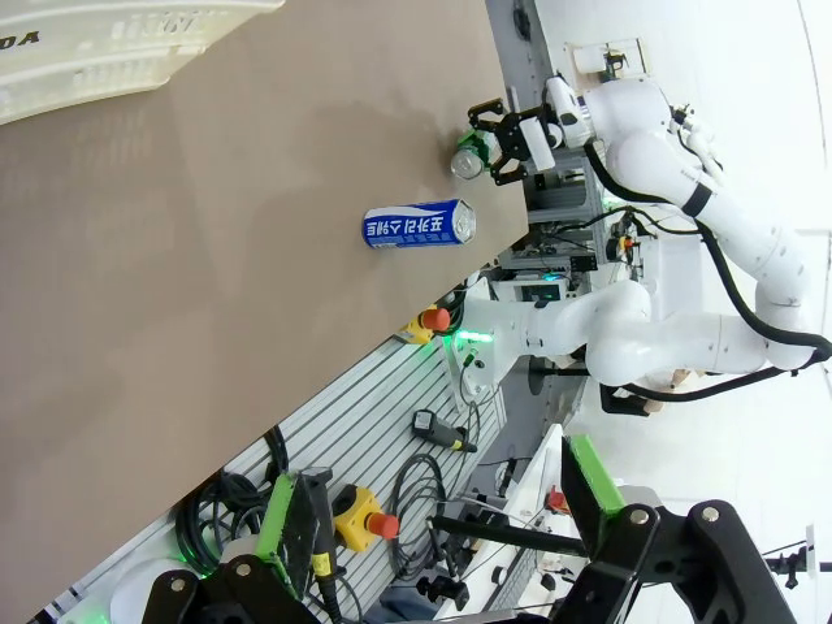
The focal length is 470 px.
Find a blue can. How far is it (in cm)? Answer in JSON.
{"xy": [429, 224], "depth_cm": 52.1}
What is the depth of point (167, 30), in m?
0.22
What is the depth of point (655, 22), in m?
2.93
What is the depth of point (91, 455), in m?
0.30
